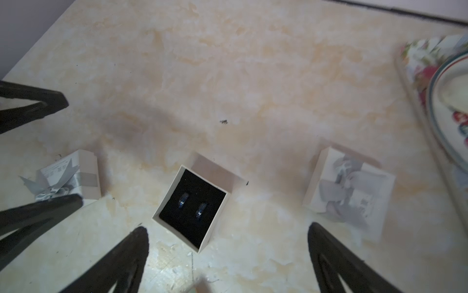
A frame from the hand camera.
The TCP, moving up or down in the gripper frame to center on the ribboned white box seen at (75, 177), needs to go 6.0 cm down.
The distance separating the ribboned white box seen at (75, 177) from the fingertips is 25.8 cm.
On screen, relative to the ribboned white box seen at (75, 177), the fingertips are lower.
